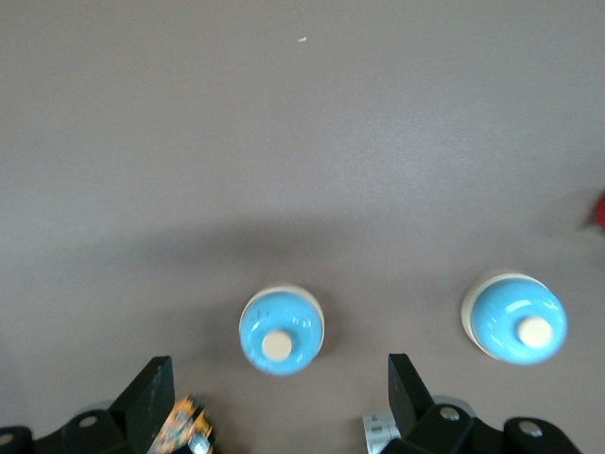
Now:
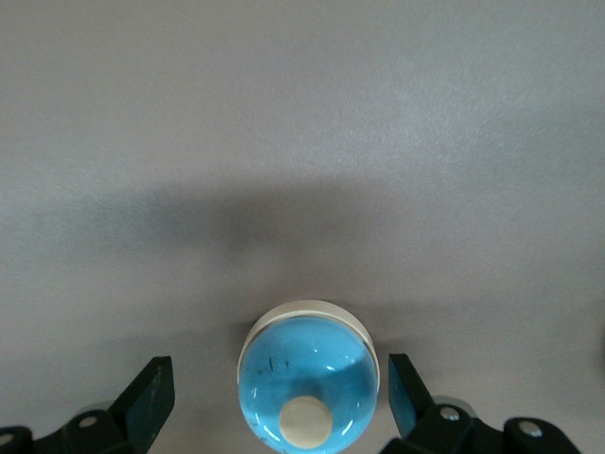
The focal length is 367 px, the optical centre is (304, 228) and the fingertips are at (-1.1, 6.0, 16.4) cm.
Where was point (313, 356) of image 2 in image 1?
[283, 311]
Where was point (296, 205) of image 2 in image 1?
[283, 229]
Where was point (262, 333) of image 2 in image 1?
[255, 300]
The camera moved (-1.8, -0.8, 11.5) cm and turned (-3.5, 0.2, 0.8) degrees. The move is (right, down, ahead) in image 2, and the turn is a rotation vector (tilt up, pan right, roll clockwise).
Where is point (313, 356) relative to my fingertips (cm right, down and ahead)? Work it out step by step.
In image 1: (283, 311)
Lens distortion: small
With the camera's turn undone = (283, 311) rotated by (3.5, -0.2, -0.8) degrees = (283, 288)
Shift in y = 288 − 356 = -68 px
Pixels from centre = 288 − 228 = 60 px
Depth = (focal length × move down − pixels from centre × move ahead) ÷ shift = (367 × (-0.8) − 60 × 11.5) ÷ (-68) = (-293.6 − 690) ÷ (-68) = -983.6 ÷ (-68) = 14.5 cm
Right of the camera = (x − centre x) × depth ÷ focal length = (313 − 304) × 14.5 ÷ 367 = 0.4 cm
Down from the camera = (y − centre y) × depth ÷ focal length = (356 − 228) × 14.5 ÷ 367 = 5.1 cm
From the fingertips = (right, down, depth) − fingertips = (0.4, 5.1, 14.5) − (-1.1, 6.0, 16.4) = (1.5, -0.9, -1.9) cm
If I closed now, would that point be between the fingertips? maybe
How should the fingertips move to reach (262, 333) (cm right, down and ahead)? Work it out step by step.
In image 1: (255, 300)
Lens distortion: small
With the camera's turn undone = (255, 300) rotated by (3.5, -0.2, -0.8) degrees = (255, 278)
Shift in y = 278 − 333 = -55 px
Pixels from centre = 278 − 228 = 50 px
Depth = (focal length × move down − pixels from centre × move ahead) ÷ shift = (367 × (-0.8) − 50 × 11.5) ÷ (-55) = (-293.6 − 575) ÷ (-55) = -868.6 ÷ (-55) = 15.8 cm
Right of the camera = (x − centre x) × depth ÷ focal length = (262 − 304) × 15.8 ÷ 367 = -1.8 cm
Down from the camera = (y − centre y) × depth ÷ focal length = (333 − 228) × 15.8 ÷ 367 = 4.5 cm
From the fingertips = (right, down, depth) − fingertips = (-1.8, 4.5, 15.8) − (-1.1, 6.0, 16.4) = (-0.7, -1.5, -0.6) cm
If I closed now, would that point be between the fingertips? maybe
